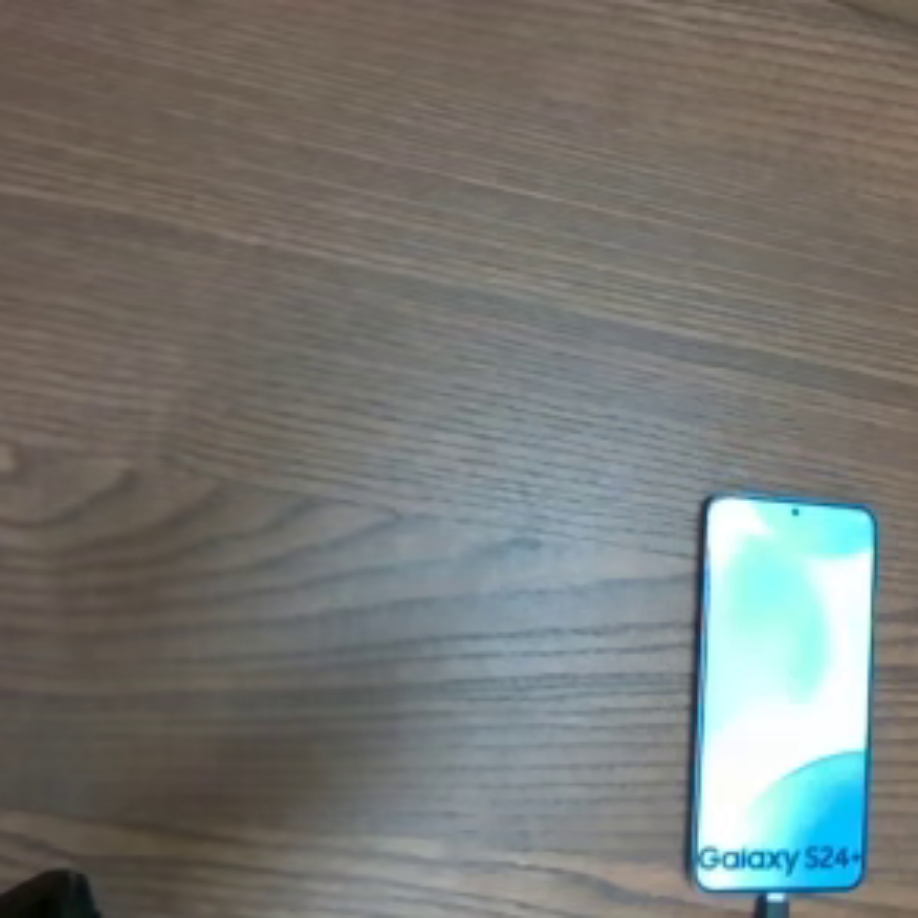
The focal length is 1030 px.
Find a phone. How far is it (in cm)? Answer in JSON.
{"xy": [790, 548], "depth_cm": 41.5}
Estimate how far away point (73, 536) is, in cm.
35.4
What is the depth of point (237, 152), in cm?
37.6
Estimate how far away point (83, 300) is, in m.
0.359
